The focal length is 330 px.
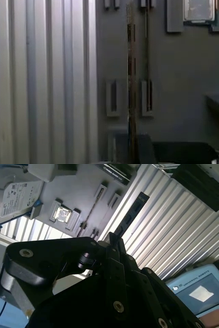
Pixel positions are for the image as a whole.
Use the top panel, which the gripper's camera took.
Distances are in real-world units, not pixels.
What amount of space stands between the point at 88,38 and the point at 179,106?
0.12m

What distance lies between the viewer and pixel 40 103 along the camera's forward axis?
14.26 inches

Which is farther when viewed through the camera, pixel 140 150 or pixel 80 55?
pixel 80 55

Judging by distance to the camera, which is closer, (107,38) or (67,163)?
(107,38)

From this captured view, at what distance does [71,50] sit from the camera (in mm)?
355

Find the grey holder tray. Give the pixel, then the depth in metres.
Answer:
[174, 88], 0.357 metres

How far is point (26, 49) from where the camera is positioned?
0.35 meters

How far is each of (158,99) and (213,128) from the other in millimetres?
68

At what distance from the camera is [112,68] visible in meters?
0.35

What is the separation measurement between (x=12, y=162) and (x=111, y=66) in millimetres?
150

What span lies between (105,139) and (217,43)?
157 mm

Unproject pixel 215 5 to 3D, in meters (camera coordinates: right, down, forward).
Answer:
(0.109, -0.078, 0.335)

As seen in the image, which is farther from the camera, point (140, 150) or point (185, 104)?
point (185, 104)

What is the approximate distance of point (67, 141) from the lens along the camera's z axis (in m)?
0.37

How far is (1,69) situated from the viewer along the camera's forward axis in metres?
0.35

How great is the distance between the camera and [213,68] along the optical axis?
1.166ft

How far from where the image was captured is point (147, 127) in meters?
0.36

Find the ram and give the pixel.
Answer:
(130, 72)

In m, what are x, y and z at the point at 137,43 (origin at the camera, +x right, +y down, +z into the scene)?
(0.030, -0.041, 0.347)
